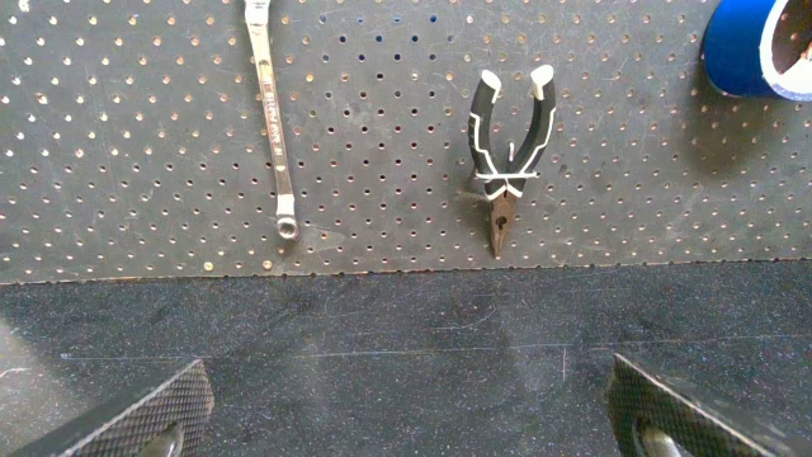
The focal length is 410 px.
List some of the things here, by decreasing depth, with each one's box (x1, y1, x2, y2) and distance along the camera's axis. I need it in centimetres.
silver wrench: [245, 0, 298, 240], 32.9 cm
gray pegboard: [0, 0, 812, 283], 31.7 cm
black pliers: [468, 65, 556, 258], 31.0 cm
blue tape roll: [703, 0, 812, 100], 27.4 cm

